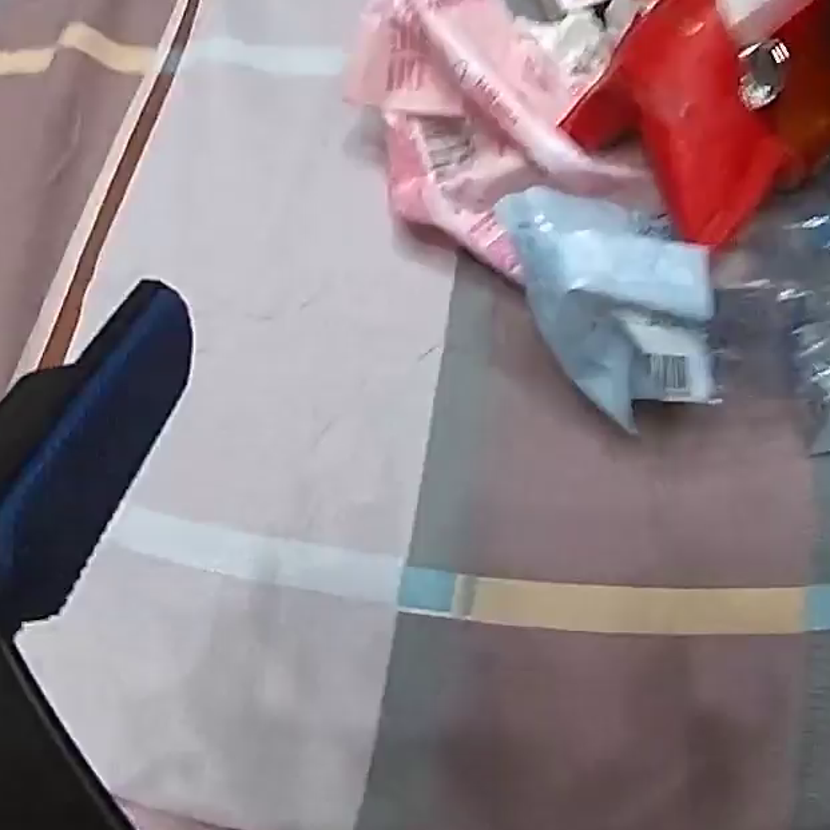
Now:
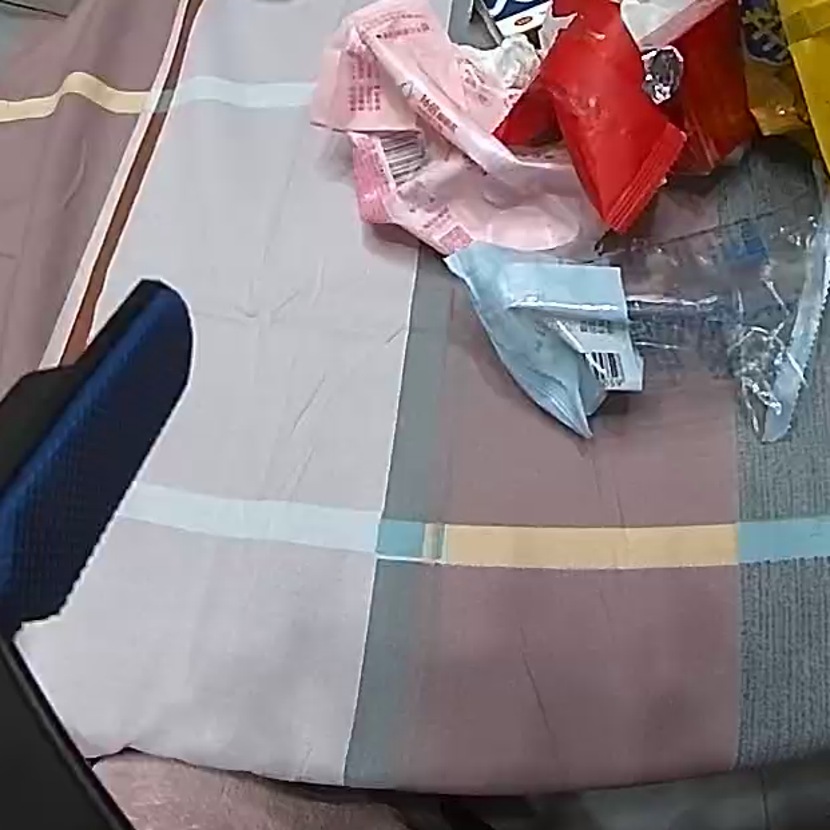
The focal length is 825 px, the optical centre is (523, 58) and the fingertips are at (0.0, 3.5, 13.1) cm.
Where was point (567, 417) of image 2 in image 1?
[625, 461]
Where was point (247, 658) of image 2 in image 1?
[255, 710]
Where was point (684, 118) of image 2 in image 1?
[778, 125]
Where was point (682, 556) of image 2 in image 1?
[744, 622]
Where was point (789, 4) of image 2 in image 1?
out of view
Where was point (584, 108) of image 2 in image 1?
[674, 112]
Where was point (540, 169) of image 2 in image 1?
[611, 174]
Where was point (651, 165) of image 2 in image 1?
[747, 182]
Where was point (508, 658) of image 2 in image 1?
[541, 725]
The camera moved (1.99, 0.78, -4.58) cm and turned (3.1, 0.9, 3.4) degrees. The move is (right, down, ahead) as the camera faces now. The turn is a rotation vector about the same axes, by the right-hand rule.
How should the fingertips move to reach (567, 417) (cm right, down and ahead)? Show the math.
In image 1: (625, 461)
Lens distortion: too large to triangulate
Depth ≈ 26.6 cm
Right of the camera ≈ 1.5 cm
Down from the camera ≈ 12.4 cm
From the fingertips = (right, down, depth) - fingertips = (1.5, 12.4, 26.6) - (0.0, 3.5, 13.1) = (1.5, 8.9, 13.5) cm
Would the fingertips close on that exact spot? no
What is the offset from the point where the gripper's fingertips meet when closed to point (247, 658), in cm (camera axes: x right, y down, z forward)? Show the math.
In image 1: (255, 710)
Lens distortion: too large to triangulate
Depth ≈ 21.4 cm
Right of the camera ≈ -9.4 cm
Down from the camera ≈ 20.5 cm
From the fingertips = (right, down, depth) - fingertips = (-9.4, 20.5, 21.4) - (0.0, 3.5, 13.1) = (-9.4, 17.0, 8.3) cm
Would the fingertips close on that exact spot? no
